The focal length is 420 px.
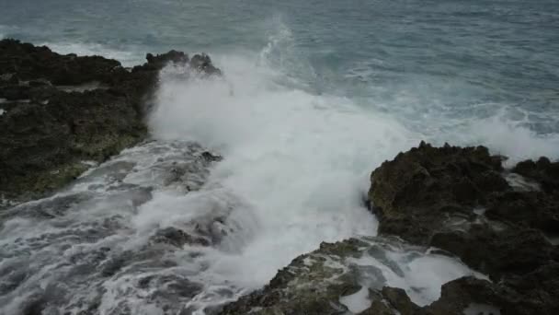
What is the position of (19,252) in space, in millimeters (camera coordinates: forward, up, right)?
(7727, -1730, -4722)

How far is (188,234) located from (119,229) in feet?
4.47

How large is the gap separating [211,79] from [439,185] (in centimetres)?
956

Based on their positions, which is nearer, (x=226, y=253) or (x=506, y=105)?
(x=226, y=253)

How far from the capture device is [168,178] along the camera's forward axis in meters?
10.4

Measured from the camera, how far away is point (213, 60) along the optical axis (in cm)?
2138

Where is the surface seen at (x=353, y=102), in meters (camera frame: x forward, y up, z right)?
(16.47, 2.12, 2.87)

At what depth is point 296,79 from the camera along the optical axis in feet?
62.2

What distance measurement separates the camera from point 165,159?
36.7 feet

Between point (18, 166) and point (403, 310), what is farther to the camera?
point (18, 166)

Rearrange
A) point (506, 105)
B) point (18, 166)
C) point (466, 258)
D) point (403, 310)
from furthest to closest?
point (506, 105), point (18, 166), point (466, 258), point (403, 310)

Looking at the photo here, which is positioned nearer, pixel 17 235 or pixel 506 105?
pixel 17 235

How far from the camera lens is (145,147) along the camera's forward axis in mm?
11727

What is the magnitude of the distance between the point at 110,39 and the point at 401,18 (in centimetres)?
1913

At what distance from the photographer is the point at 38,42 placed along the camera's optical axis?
24.6 metres

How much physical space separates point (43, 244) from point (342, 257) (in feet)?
18.2

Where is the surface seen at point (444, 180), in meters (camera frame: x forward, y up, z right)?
(8.83, -0.47, 3.43)

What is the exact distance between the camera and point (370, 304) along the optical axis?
627cm

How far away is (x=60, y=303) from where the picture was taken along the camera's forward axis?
6.75 metres

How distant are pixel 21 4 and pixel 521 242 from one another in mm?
42357

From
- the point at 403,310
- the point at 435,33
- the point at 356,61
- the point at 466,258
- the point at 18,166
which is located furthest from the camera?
the point at 435,33

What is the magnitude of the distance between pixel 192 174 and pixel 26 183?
369 cm

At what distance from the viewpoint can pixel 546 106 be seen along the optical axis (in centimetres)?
1562
